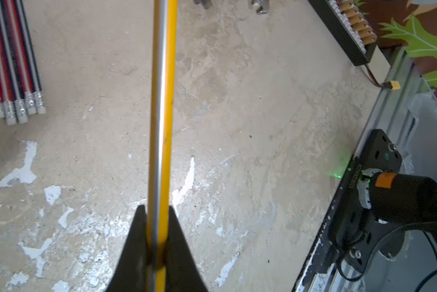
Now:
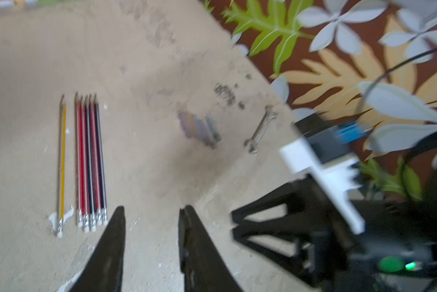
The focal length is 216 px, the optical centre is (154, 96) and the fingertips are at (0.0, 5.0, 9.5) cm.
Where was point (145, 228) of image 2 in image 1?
[106, 115]
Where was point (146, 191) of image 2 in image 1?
[105, 67]
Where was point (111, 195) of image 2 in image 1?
[48, 75]
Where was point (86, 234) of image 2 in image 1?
[12, 126]
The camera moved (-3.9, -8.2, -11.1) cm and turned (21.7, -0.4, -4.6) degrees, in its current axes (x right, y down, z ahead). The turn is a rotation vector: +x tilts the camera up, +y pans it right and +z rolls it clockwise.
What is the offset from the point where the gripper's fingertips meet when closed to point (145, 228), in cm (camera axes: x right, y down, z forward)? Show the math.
Match in image 1: (106, 115)
Lens distortion: small
Without the rotation = (106, 115) rotated by (-21.7, 0.4, 4.6) degrees = (97, 200)
Parallax in x = 97 − 145 = -48 px
Pixels from centre = 97 − 154 = -57 px
Depth = (focal length × move right − pixels from centre × move ahead) / parallax = (216 × (-3.9) − (-57) × (-11.1)) / (-48) = (-842.4 − 632.7) / (-48) = -1475.1 / (-48) = 30.7 cm
Right of the camera ≈ -1.2 cm
Down from the camera ≈ 17.5 cm
From the fingertips = (right, down, depth) − fingertips = (-1.2, 17.5, 30.7) − (0.0, 5.0, 9.5) = (-1.2, 12.5, 21.2) cm
Between the fingers? no
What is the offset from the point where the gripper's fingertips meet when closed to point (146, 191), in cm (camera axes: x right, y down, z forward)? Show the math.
Match in image 1: (105, 67)
Lens distortion: small, but non-square pixels can throw off triangulation
Estimated depth ≈ 33.2 cm
Right of the camera ≈ -1.1 cm
Down from the camera ≈ 13.6 cm
From the fingertips = (right, down, depth) − fingertips = (-1.1, 13.6, 33.2) − (0.0, 5.0, 9.5) = (-1.1, 8.6, 23.7) cm
Between the fingers? no
